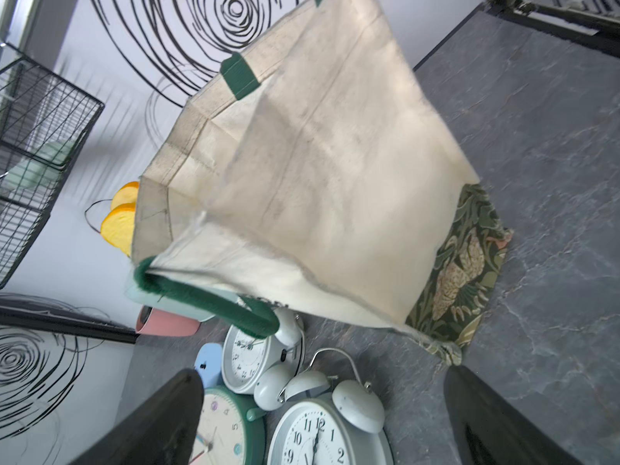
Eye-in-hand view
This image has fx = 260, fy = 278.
TCP approach offset of the clock at column 231, row 433 (inches): 4.5
the canvas bag at column 309, row 176 forward offset from the fingertips along the approach axis (inches): 2.5
wrist image vertical delta from the gripper axis to the canvas bag at column 309, row 176 (inches; use signs: + is down): -2.1
tool-frame up/down offset to the clock at column 231, row 433 (inches; count down as positive): +9.9
